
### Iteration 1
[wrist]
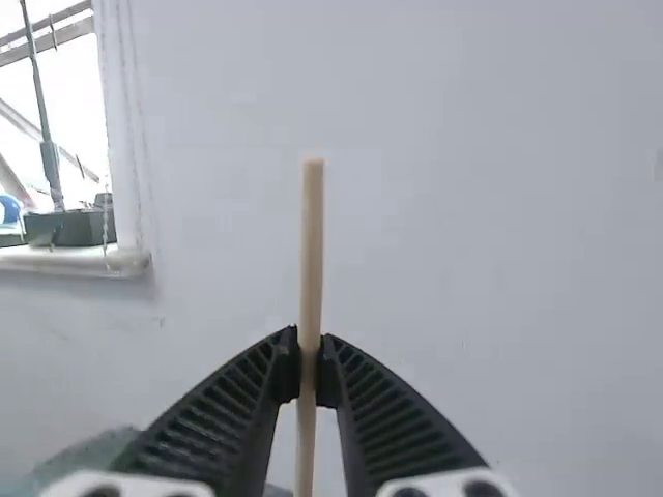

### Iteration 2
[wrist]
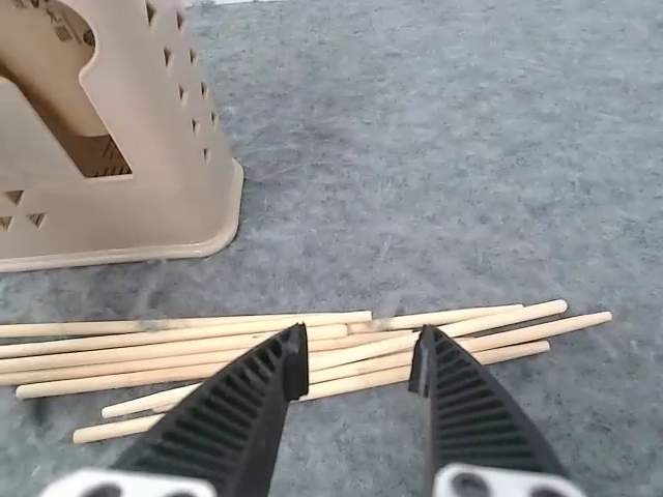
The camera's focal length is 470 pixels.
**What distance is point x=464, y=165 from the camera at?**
roughly 23.5 centimetres

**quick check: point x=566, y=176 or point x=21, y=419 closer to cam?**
point x=21, y=419

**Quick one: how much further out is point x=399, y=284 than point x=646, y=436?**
roughly 4.4 centimetres

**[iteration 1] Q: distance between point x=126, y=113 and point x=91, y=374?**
roughly 41.0 centimetres

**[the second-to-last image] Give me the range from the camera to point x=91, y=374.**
roughly 73.5 centimetres

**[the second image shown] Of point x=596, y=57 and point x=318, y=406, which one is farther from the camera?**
point x=596, y=57

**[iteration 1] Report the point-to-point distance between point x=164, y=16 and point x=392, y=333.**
roughly 41.7 centimetres

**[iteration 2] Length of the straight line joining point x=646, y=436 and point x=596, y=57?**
roughly 20.7 centimetres

